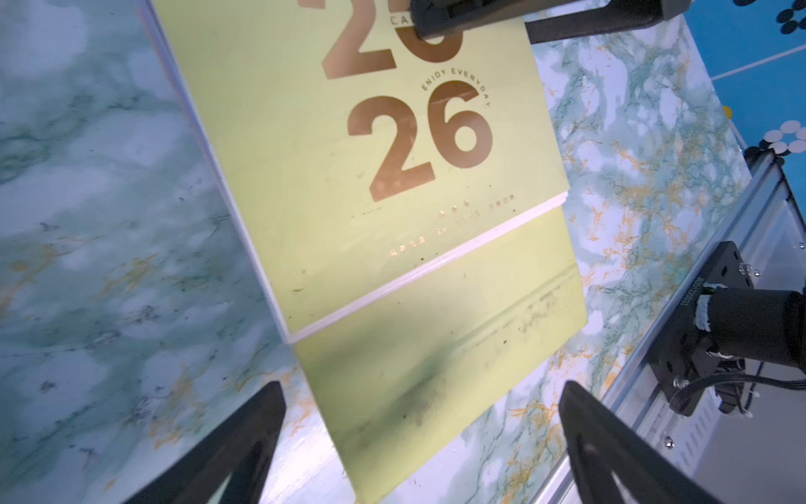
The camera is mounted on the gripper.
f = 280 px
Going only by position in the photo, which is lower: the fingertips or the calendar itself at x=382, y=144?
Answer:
The fingertips
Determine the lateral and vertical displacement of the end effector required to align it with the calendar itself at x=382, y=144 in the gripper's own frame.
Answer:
Left 1.3 centimeters, up 6.9 centimeters
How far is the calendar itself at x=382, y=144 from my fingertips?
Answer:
Around 8.5 centimeters
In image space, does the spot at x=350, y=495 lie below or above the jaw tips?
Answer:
Below
